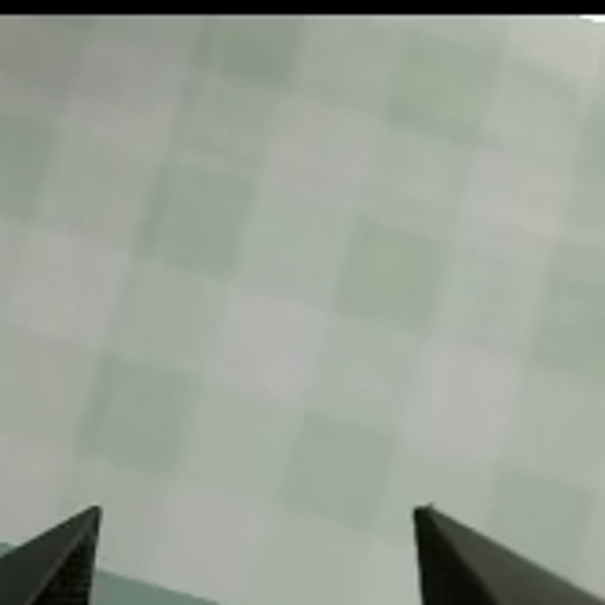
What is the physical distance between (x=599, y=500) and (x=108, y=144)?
0.235m

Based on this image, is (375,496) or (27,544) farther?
(375,496)

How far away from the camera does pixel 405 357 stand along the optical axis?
329mm

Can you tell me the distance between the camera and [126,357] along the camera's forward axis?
31.7cm

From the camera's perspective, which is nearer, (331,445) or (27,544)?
(27,544)

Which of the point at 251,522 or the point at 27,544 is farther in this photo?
the point at 251,522

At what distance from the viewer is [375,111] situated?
1.133 ft

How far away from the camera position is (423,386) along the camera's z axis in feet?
1.076

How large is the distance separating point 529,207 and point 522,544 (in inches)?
5.22

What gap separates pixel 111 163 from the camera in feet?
1.080

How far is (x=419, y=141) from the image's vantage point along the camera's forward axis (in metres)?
0.345

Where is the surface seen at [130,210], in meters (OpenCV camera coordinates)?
(-0.067, -0.036, 0.327)

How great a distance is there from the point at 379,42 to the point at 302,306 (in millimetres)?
112

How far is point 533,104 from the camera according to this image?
0.353m

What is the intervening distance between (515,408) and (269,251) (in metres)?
0.114

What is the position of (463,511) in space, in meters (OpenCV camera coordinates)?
(0.062, 0.080, 0.321)

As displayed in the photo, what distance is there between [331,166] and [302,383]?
0.285 feet

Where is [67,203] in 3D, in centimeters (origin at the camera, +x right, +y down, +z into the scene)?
(-9.1, -3.8, 32.5)

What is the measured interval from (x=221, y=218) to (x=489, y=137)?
0.113 meters

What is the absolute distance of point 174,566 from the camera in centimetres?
30.5

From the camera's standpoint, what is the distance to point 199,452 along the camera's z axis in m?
0.314
